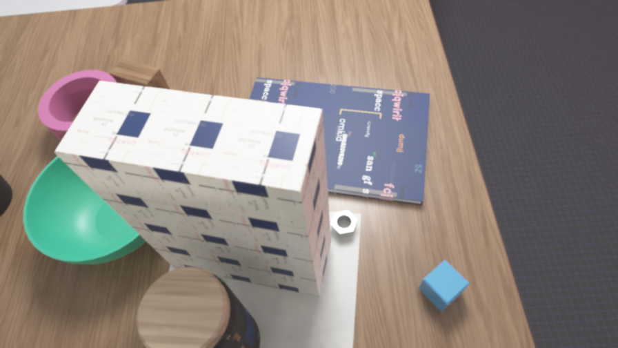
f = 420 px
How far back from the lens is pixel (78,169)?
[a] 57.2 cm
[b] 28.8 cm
[b] 28.8 cm
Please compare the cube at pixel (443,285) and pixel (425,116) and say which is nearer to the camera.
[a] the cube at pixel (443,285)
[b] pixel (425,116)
[a] the cube at pixel (443,285)
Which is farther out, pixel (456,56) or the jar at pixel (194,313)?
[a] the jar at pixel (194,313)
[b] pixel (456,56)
[b] pixel (456,56)
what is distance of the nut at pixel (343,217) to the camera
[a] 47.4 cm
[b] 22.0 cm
[a] 47.4 cm
